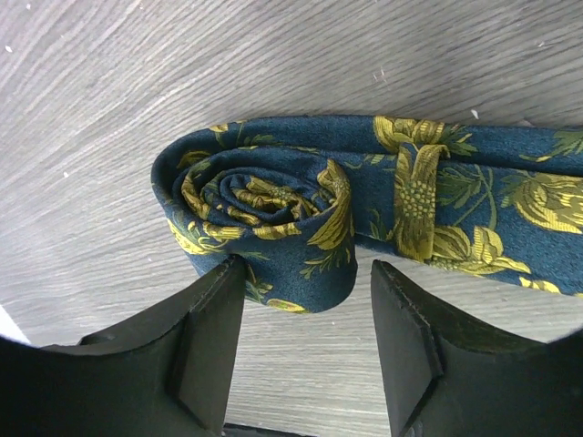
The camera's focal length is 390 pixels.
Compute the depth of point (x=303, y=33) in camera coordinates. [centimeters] It's 13.6 cm away.
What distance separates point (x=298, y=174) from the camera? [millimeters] Maybe 148 mm.
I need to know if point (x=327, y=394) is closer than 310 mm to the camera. Yes
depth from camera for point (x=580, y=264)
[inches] 4.4 in.
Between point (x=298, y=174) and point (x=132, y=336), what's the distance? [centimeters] 8.8 cm
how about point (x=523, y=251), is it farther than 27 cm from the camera No
